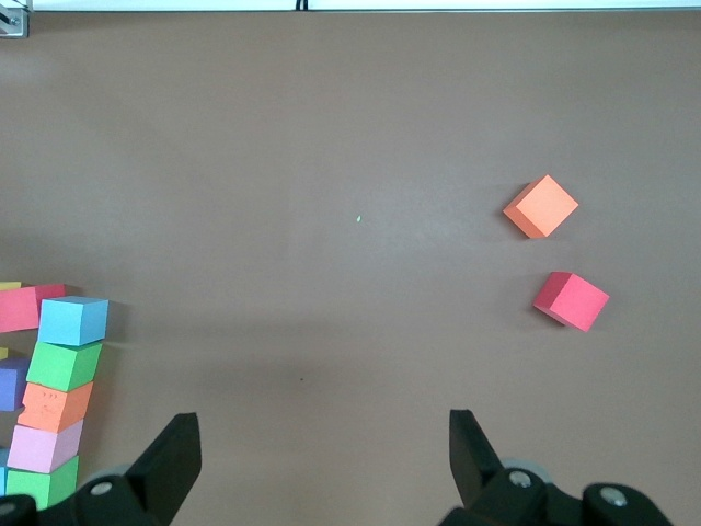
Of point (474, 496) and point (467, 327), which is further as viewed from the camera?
point (467, 327)

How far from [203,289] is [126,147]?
0.25 meters

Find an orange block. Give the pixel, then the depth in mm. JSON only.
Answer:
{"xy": [539, 207], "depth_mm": 577}

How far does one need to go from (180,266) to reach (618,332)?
2.212ft

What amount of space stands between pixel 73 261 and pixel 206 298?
21.5 centimetres

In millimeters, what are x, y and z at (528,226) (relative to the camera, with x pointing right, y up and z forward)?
(249, 55, 599)

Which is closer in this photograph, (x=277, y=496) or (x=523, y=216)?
(x=523, y=216)

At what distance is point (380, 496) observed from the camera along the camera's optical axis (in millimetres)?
647

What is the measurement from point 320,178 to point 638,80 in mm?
500

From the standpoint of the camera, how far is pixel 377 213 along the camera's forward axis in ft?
2.10

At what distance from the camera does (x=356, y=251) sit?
0.64 m

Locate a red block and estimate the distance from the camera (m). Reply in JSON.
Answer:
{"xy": [570, 301], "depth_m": 0.581}

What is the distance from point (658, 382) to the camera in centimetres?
63.8

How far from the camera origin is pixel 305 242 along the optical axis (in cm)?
64.2

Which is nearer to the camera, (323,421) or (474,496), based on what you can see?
(474,496)

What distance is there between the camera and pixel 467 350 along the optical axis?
64.1 centimetres

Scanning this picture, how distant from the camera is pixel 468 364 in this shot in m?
0.64

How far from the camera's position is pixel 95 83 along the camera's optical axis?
2.109 ft

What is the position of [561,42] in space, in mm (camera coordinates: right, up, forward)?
(313, 335, 632)
